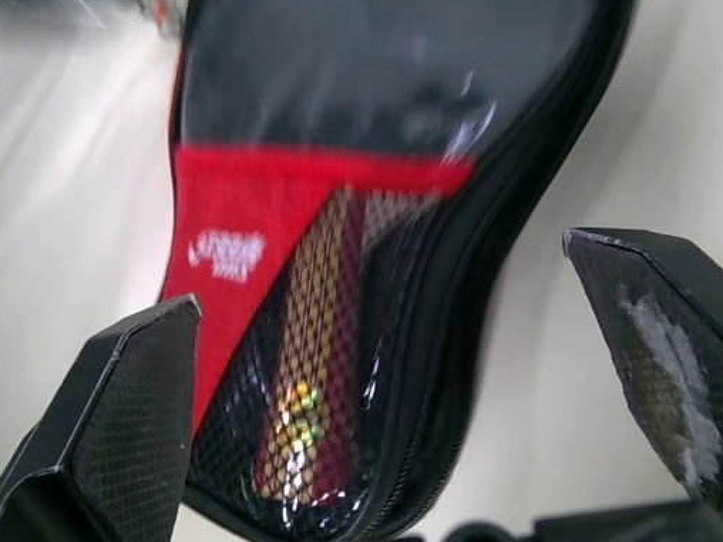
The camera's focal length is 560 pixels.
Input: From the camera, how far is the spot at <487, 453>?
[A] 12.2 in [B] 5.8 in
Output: [B] 5.8 in
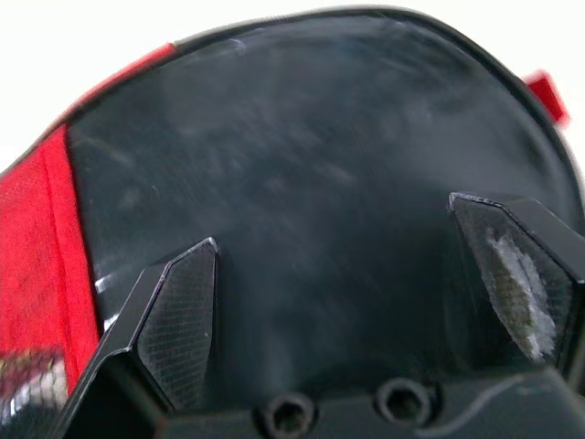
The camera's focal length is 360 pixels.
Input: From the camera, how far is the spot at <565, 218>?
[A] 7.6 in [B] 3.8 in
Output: [B] 3.8 in
